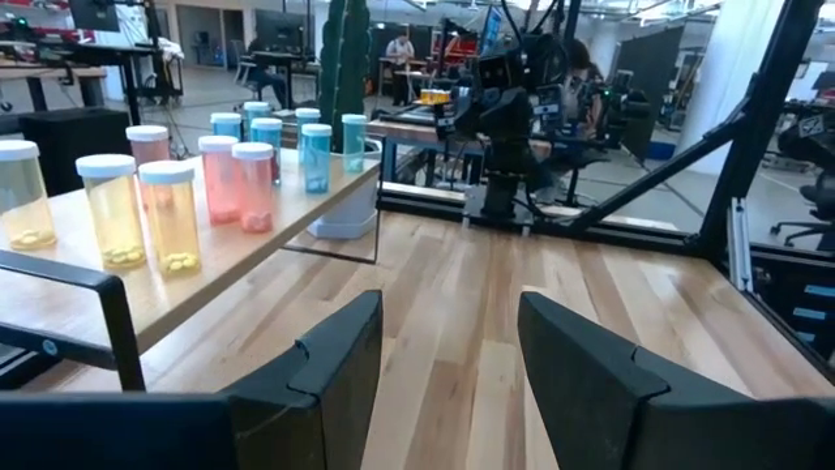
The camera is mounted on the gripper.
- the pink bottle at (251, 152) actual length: 6cm
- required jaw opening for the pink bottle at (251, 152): 2cm
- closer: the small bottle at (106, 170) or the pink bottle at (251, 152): the small bottle
